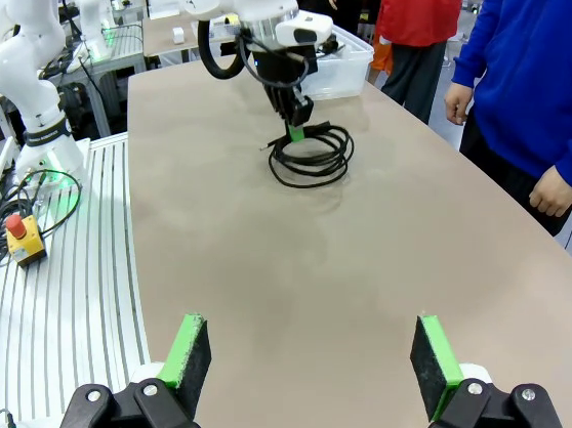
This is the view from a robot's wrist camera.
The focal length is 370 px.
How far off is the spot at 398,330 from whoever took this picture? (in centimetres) The camera is 38.6 centimetres from the spot at 398,330.
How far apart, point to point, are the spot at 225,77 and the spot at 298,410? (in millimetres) 495 millimetres
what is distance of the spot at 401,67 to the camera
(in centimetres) That's 181.6 centimetres.
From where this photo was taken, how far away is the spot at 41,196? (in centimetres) 80.5 centimetres from the camera.
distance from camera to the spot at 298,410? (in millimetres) 323 millimetres, roughly.
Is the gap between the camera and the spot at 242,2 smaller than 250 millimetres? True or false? False
